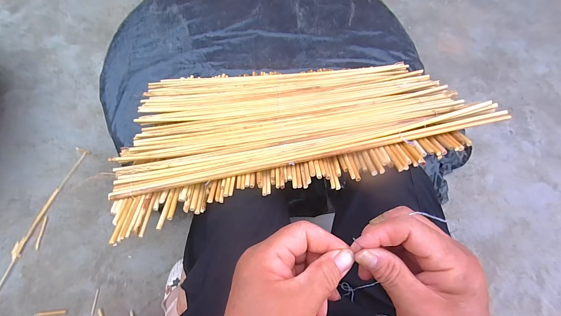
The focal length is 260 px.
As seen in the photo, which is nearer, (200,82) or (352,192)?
(352,192)

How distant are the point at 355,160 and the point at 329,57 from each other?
0.47 metres

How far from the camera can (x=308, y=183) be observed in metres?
0.41

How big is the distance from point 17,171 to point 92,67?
476mm

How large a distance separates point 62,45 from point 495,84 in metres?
1.83

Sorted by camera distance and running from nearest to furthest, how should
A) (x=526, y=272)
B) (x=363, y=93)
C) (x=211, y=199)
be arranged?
(x=211, y=199), (x=363, y=93), (x=526, y=272)

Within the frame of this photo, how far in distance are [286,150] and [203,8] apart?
2.292 feet

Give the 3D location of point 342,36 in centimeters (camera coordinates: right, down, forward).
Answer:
(19.2, -37.5, 81.7)

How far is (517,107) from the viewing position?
1032 millimetres

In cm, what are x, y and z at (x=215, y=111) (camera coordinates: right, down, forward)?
(-14.6, -10.3, 59.2)

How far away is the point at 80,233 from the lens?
0.78 meters

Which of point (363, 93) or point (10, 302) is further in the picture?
point (10, 302)

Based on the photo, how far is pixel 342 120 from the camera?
0.50m

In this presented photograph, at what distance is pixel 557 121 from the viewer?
102.7 centimetres

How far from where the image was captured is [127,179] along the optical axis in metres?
0.48

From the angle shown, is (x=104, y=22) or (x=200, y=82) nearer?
(x=200, y=82)

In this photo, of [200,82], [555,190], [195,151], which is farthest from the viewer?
[555,190]

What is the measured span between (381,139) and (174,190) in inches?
14.24

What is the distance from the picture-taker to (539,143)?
0.98 m

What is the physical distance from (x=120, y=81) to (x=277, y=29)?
49.2 centimetres

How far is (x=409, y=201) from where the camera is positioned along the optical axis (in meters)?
0.37

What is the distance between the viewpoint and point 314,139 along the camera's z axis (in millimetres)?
460

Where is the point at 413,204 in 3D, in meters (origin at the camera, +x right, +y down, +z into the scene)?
(0.186, 0.065, 0.370)
